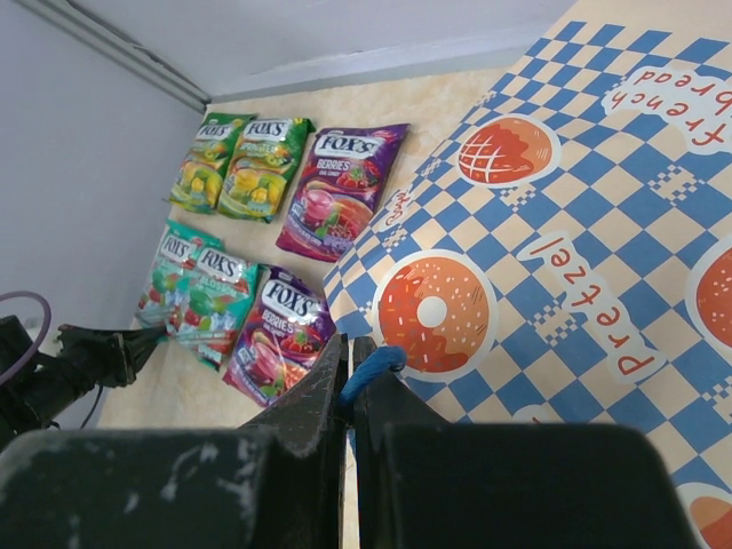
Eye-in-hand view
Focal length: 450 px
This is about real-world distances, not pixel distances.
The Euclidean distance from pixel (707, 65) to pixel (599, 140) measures 1.7 inches.
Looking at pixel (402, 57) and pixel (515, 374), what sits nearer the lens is pixel (515, 374).
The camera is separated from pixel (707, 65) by 6.1 inches.
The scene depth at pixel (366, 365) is 4.2 inches.
